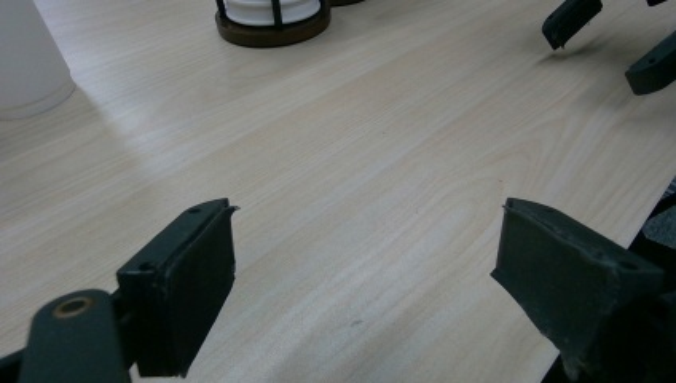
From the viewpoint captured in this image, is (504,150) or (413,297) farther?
(504,150)

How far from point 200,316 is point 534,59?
30.1cm

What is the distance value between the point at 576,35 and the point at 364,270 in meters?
0.294

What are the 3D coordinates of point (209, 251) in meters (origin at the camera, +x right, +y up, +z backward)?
(-0.030, -0.014, -0.081)

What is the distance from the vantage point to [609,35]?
0.294 m

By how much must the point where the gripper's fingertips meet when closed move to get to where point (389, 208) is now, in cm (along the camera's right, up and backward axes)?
(1.7, -0.1, -6.3)

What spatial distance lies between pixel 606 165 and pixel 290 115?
0.624 feet

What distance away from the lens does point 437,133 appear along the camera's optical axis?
0.216m

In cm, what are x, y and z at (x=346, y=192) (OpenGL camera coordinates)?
(0.5, 0.0, -18.5)

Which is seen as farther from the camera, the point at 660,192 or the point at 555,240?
the point at 660,192

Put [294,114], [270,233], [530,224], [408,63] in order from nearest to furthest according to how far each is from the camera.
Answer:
[530,224], [270,233], [294,114], [408,63]

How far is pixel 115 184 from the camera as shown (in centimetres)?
19.4

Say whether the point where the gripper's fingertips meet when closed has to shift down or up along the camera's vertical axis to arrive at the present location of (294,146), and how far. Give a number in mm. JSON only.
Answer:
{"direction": "up", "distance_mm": 35}

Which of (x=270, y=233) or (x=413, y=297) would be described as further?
(x=270, y=233)

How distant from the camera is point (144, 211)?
0.180 metres

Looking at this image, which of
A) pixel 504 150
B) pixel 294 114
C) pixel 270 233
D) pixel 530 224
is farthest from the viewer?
pixel 294 114

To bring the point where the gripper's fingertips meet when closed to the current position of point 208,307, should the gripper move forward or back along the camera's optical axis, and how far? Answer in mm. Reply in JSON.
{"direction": "back", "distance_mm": 34}

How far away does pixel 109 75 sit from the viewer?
276mm

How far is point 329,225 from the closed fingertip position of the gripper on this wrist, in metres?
0.060

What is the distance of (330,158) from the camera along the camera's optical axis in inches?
8.00

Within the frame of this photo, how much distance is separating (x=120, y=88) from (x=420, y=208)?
24.1cm

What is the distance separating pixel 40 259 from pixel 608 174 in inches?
11.53

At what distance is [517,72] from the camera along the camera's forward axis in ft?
0.853

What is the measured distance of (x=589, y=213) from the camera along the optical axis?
0.171 metres

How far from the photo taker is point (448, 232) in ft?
0.543

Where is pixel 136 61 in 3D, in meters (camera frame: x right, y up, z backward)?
(-0.171, 0.111, -0.291)

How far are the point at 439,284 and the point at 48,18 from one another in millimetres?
465
